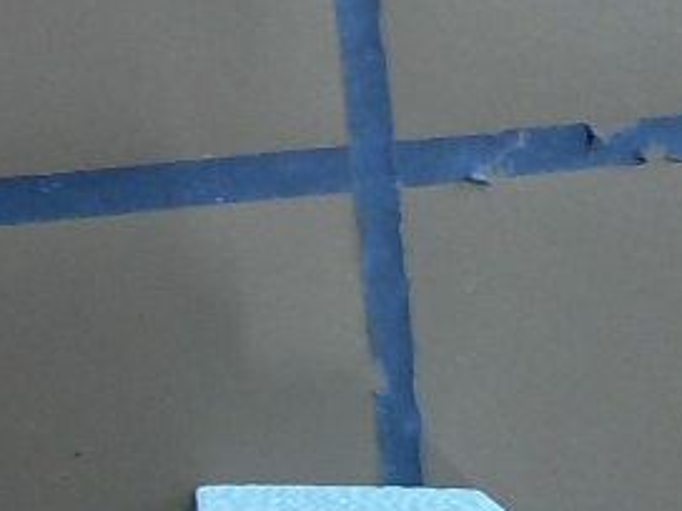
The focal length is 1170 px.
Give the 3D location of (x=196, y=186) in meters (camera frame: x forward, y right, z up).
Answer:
(0.241, -0.030, 0.014)

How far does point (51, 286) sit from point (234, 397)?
44 mm

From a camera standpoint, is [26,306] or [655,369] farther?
[655,369]

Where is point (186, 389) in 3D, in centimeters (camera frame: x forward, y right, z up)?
(24.1, -3.2, -2.8)

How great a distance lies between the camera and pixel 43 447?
237 mm

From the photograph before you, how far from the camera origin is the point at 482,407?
9.90 inches

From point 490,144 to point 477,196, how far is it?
1.2 centimetres

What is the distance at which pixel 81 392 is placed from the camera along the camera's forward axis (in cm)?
23.8

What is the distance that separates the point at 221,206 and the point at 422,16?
0.059 metres

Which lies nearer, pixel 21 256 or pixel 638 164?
pixel 21 256

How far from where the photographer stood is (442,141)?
0.249 meters

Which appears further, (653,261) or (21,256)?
(653,261)

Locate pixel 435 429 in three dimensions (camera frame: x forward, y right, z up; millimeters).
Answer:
(250, 19, -36)

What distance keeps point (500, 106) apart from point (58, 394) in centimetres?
11.0

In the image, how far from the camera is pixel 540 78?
252mm

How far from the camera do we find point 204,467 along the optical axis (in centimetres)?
24.2

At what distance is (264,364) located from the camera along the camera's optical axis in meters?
0.244

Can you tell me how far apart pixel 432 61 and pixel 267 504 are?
0.098 meters

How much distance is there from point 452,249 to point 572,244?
26 millimetres

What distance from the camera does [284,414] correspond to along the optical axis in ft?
0.803

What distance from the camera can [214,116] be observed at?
0.241 metres
